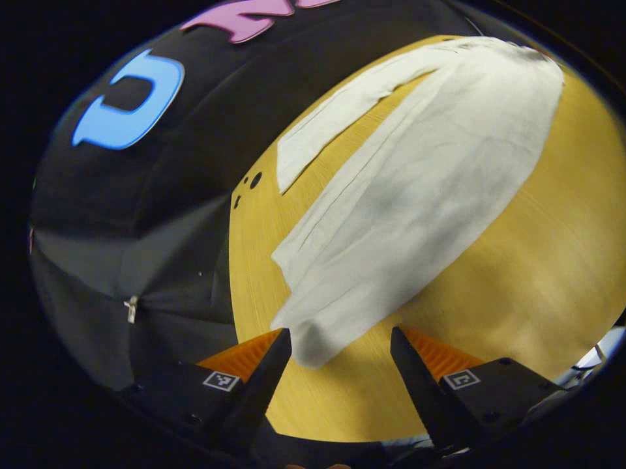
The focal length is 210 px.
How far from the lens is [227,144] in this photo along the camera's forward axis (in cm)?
52.0

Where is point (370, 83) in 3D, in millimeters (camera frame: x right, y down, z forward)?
(109, -376, 328)

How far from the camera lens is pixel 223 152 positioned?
53.4cm

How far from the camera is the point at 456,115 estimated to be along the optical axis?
6.15 inches

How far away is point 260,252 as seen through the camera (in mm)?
352

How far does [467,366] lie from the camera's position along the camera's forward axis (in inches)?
2.57

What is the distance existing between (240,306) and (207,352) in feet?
1.652

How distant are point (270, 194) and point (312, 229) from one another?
19.8 centimetres

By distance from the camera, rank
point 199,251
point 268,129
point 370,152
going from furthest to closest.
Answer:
point 199,251 → point 268,129 → point 370,152

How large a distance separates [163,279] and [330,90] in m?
0.871

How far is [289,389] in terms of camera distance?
191 millimetres

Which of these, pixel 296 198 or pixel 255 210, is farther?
pixel 255 210

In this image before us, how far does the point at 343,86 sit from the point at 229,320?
94.9 cm

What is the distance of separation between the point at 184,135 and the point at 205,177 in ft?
0.595

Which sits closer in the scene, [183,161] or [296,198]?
[296,198]

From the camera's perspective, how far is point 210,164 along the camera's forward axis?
54.5 cm

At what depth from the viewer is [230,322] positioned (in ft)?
2.298

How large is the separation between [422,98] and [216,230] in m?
0.728

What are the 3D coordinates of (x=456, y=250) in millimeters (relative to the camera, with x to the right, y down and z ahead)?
(107, 13, 129)

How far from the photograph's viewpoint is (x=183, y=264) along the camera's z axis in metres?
0.635

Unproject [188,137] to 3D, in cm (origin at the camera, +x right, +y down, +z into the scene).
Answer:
(-34.5, -29.1, 43.0)

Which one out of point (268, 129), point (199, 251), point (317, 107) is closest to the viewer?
point (317, 107)
